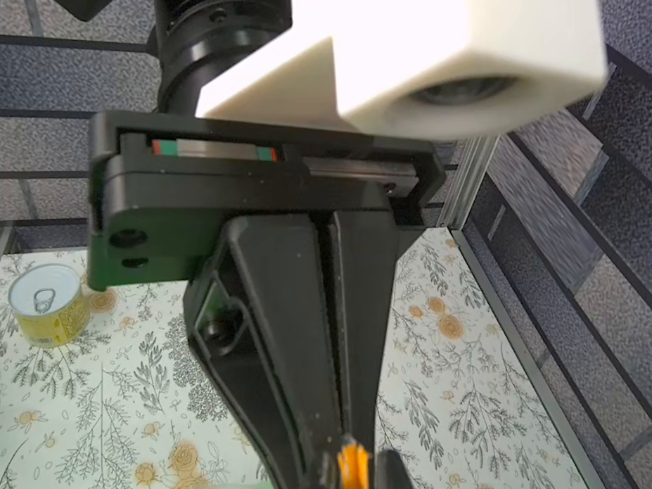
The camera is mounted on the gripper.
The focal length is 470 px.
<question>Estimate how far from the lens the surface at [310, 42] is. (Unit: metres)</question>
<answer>0.085 m</answer>
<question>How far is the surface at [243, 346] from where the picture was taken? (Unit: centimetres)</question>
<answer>14.3 cm</answer>
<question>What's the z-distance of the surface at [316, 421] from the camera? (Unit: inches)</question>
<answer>4.2 in</answer>
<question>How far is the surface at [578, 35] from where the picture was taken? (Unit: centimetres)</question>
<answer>6.5 cm</answer>
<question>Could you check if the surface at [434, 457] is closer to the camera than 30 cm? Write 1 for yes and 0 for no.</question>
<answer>0</answer>
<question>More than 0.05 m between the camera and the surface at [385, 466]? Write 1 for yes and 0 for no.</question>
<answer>1</answer>
